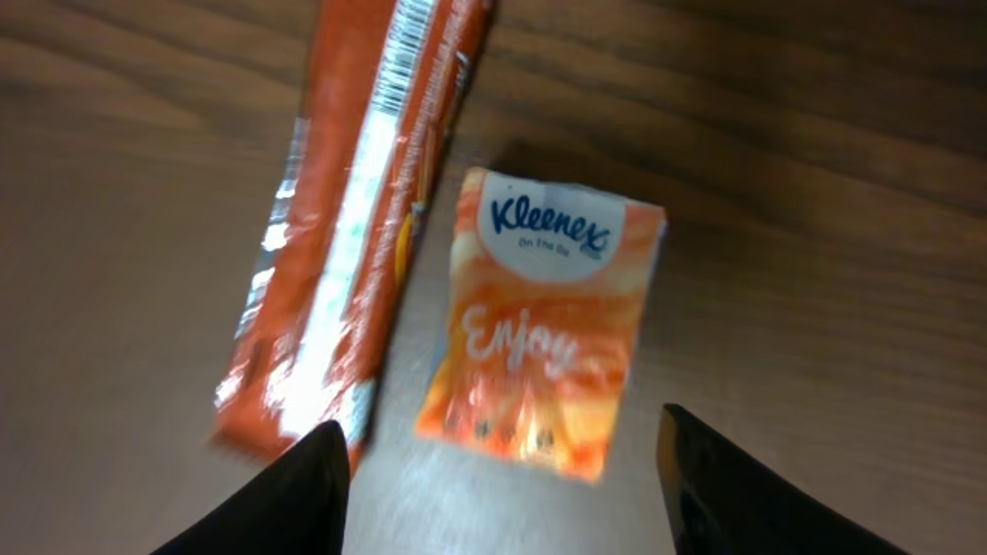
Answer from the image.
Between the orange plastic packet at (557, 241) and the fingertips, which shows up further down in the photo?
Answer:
The fingertips
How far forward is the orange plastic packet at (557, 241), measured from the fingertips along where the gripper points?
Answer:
4.5 cm
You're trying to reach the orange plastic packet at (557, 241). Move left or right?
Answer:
Right
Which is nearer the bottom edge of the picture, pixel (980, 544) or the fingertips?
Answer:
Pixel (980, 544)
